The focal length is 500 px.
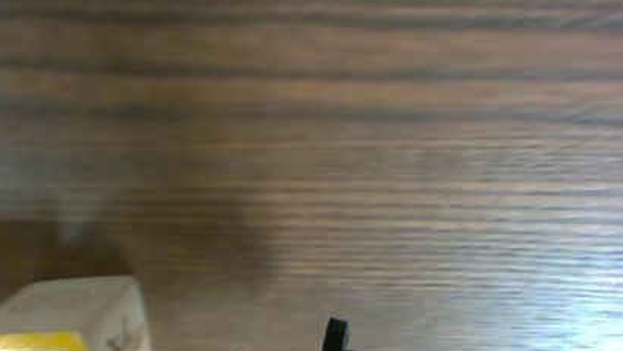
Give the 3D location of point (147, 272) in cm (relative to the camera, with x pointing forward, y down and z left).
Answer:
(12.4, 2.5, 4.2)

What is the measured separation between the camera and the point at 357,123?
4.61 inches

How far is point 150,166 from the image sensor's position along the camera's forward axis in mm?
119

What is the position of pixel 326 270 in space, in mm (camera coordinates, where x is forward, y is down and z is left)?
(123, 24, -4)

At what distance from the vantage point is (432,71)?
115mm

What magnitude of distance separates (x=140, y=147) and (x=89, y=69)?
2.2 cm

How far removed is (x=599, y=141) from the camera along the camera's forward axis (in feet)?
0.385

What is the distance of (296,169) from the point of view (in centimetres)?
11.9

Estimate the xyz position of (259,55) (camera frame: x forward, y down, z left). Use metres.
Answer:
(0.115, -0.027, 0.012)

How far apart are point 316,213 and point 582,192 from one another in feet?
0.199

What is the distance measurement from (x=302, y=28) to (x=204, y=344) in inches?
3.25

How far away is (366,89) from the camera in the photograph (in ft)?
0.380

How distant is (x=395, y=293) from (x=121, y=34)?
0.090m

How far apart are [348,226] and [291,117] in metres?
0.029

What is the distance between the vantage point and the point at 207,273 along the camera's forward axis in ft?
0.406

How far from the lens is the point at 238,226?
0.121 m

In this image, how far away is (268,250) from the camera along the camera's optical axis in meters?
0.122

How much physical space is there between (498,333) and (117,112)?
108 millimetres
